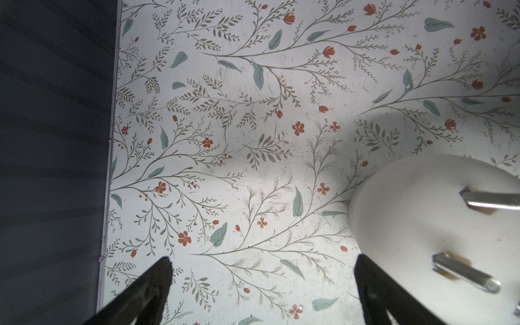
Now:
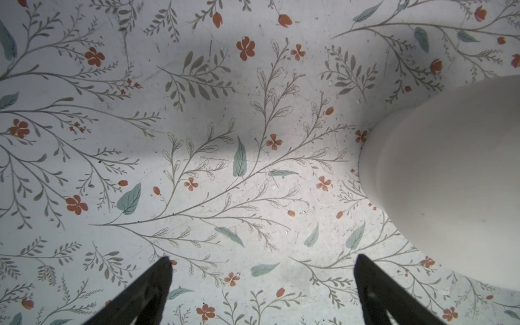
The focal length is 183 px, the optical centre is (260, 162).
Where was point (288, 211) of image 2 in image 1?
[341, 247]
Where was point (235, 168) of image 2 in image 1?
[294, 210]
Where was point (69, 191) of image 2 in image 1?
[181, 228]
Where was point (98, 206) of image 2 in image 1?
[197, 240]
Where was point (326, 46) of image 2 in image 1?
[355, 120]
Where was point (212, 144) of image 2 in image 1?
[277, 192]
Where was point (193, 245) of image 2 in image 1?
[262, 275]
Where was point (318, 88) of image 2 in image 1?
[353, 148]
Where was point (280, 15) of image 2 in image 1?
[320, 106]
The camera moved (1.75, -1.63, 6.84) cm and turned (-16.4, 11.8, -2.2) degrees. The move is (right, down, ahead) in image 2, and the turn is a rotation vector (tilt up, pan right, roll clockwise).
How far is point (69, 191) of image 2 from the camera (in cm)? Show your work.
Match in image 1: (181, 228)
Lens distortion: small
Corrected for the turn = (181, 228) rotated by (16.4, -11.8, 2.2) degrees = (136, 173)
Shift in x = 136 − 69 = 67 px
Pixels from centre = 136 − 260 = -124 px
Depth = (focal length × move right − pixels from centre × move ahead) ÷ shift = (183 × 1.75 − (-124) × 6.84) ÷ 67 = (320.25 − (-848.16)) ÷ 67 = 1168.41 ÷ 67 = 17.4 cm
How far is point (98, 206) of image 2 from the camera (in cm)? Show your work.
Match in image 1: (197, 240)
Lens distortion: small
Corrected for the turn = (197, 240) rotated by (16.4, -11.8, 2.2) degrees = (156, 185)
Shift in x = 156 − 98 = 58 px
Pixels from centre = 156 − 260 = -104 px
Depth = (focal length × move right − pixels from centre × move ahead) ÷ shift = (183 × 1.75 − (-104) × 6.84) ÷ 58 = (320.25 − (-711.36)) ÷ 58 = 1031.61 ÷ 58 = 17.8 cm
